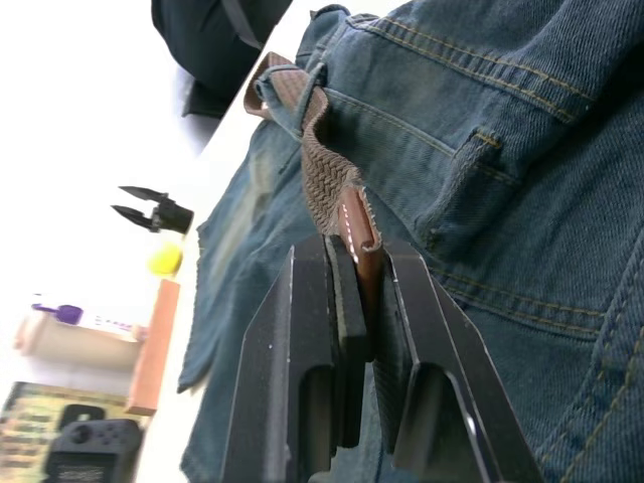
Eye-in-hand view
### dist point x=521, y=83 to point x=499, y=340 (cm)?
about 9.0 cm

### Along the camera's depth axis, how much farther is point x=231, y=195 than point x=566, y=96 (cm)?
about 41.6 cm

### Which of point x=499, y=340 and point x=468, y=112 is at the front, depth-wise?
point x=499, y=340

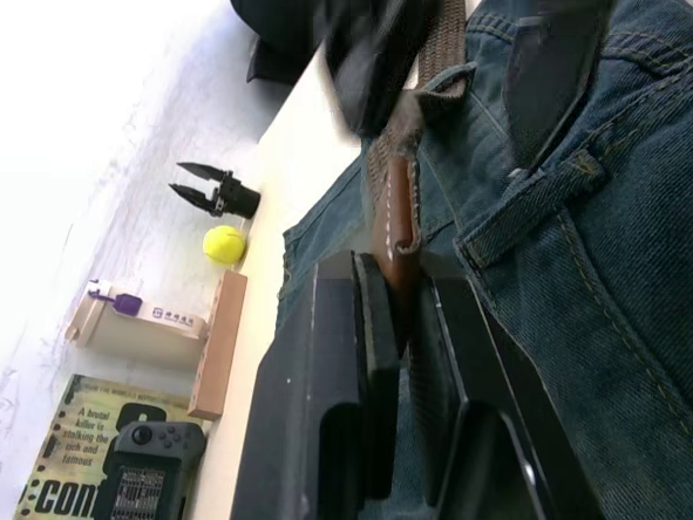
### dist point x=617, y=203 to point x=459, y=408 (cm)?
about 13.4 cm

### Along the camera's depth axis, how much farther is point x=54, y=293 than point x=428, y=285 (cm)?
about 53.0 cm

### Which of point x=88, y=416 and point x=617, y=203 is at the front, depth-wise?
point x=617, y=203

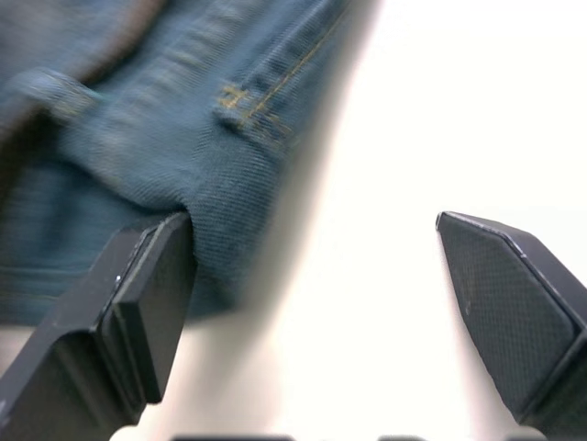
### dist point x=369, y=216 to point x=572, y=212 (cm)?
about 5.4 cm

### Along the camera's depth axis, how much farther is point x=302, y=235 than point x=520, y=290 (cm)?
about 4.8 cm

### Which of point x=572, y=212 and point x=146, y=263 is at the front, depth-wise?
point x=146, y=263

